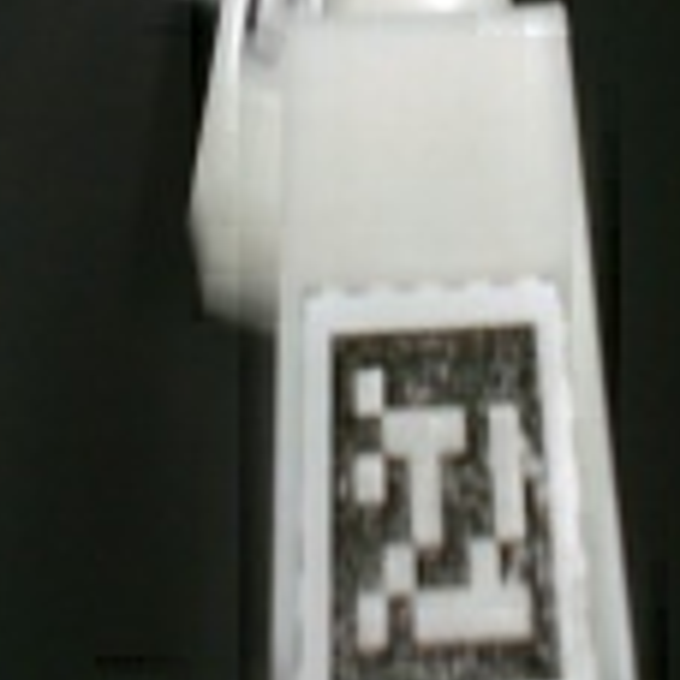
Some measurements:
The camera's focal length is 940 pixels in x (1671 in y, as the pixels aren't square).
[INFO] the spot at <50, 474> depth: 203 mm.
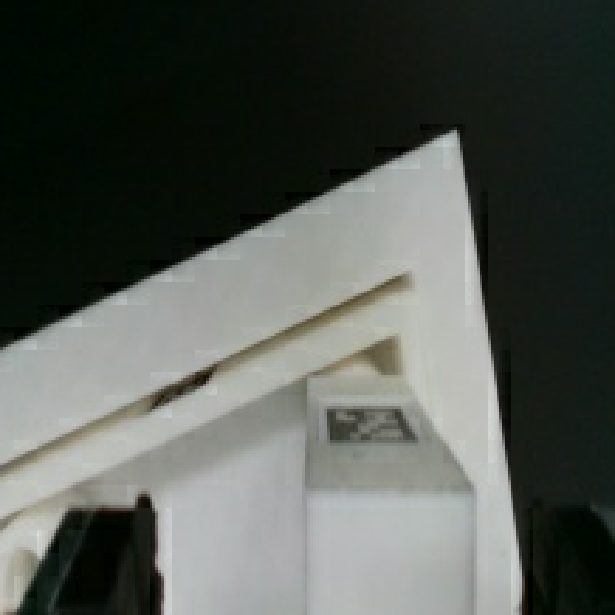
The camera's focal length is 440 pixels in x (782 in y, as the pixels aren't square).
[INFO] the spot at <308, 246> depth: 137 mm.
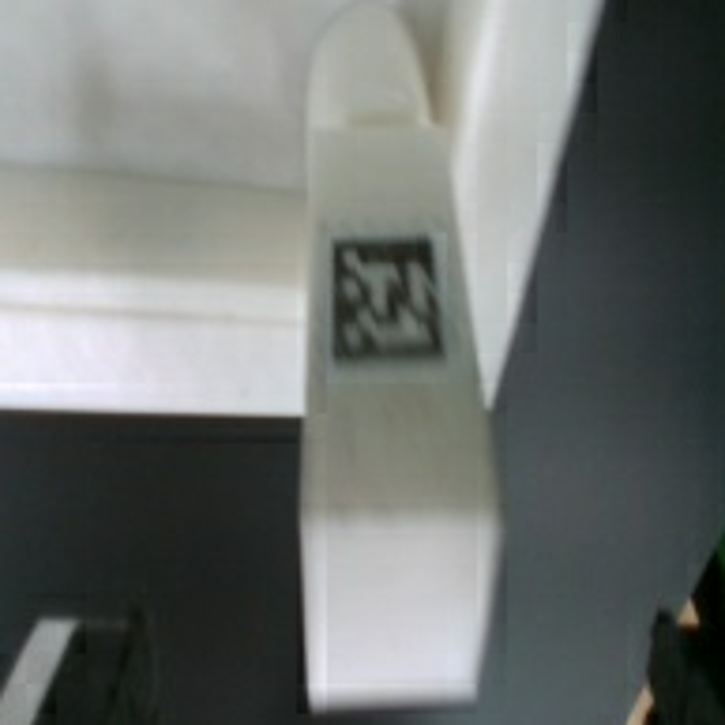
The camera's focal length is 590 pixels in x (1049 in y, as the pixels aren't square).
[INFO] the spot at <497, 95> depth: 141 mm.
